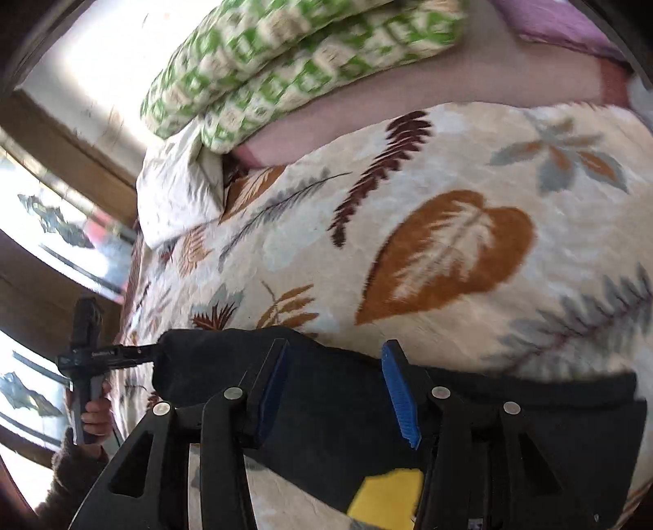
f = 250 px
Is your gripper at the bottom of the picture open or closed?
It is open, with its jaws spread apart.
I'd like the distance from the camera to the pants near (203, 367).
24.3 cm.
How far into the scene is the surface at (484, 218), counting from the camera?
18.1 cm.
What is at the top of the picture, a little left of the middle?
It is a soft, folded-looking fabric item with a green and white pattern, like a pillow or blanket.
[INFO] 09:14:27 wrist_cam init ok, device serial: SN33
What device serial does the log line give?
SN33
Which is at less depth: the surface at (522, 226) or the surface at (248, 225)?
The surface at (522, 226).
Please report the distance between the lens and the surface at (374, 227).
24.2 cm.
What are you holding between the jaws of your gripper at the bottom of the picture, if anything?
Nothing appears to be gripped between my jaws.
